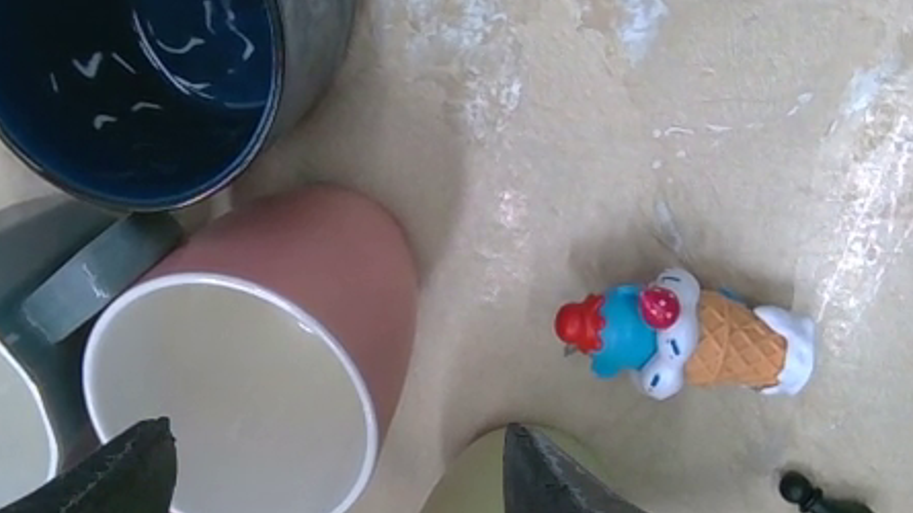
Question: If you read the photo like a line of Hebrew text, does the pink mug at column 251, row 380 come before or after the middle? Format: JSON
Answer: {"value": "after"}

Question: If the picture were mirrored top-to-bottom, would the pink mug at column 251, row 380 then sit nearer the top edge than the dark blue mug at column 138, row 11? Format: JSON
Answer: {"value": "yes"}

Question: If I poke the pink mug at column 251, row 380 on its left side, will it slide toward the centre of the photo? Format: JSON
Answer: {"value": "yes"}

